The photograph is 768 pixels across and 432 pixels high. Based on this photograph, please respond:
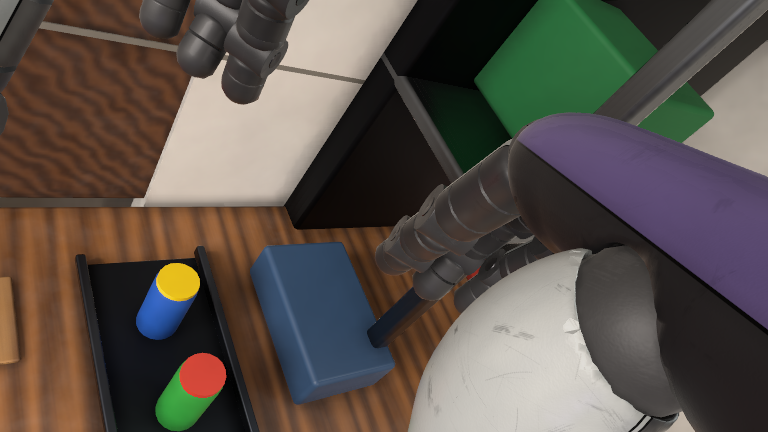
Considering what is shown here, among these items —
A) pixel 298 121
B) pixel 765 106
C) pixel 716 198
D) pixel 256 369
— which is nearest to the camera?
pixel 716 198

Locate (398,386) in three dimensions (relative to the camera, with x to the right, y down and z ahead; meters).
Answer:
(0.029, 0.336, 1.098)

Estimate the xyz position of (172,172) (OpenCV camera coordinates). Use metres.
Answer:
(-0.383, -0.079, 1.007)

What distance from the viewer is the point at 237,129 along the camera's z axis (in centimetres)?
98.4

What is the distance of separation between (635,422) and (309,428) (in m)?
0.905

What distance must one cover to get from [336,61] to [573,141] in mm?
823

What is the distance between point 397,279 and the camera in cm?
128.4

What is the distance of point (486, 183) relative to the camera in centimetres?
23.3

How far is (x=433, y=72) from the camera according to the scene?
3.150ft

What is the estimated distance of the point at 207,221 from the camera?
1102 mm

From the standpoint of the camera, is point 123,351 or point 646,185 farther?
point 123,351

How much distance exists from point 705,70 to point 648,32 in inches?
14.14

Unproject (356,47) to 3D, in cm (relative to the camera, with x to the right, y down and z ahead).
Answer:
(-4.6, -28.3, 93.7)

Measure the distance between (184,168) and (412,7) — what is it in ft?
1.616

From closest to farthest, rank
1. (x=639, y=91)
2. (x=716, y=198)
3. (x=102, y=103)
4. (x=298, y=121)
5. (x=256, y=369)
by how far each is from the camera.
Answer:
1. (x=716, y=198)
2. (x=639, y=91)
3. (x=102, y=103)
4. (x=256, y=369)
5. (x=298, y=121)

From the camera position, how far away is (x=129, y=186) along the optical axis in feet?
3.304

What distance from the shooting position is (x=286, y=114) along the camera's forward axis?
1.003m

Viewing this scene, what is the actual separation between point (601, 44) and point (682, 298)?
0.822 m

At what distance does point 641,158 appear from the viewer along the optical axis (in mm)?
141

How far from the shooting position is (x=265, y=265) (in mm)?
1021

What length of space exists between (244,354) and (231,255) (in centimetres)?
20.7

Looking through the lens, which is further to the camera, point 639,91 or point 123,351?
point 123,351

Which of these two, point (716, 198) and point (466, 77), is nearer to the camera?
point (716, 198)
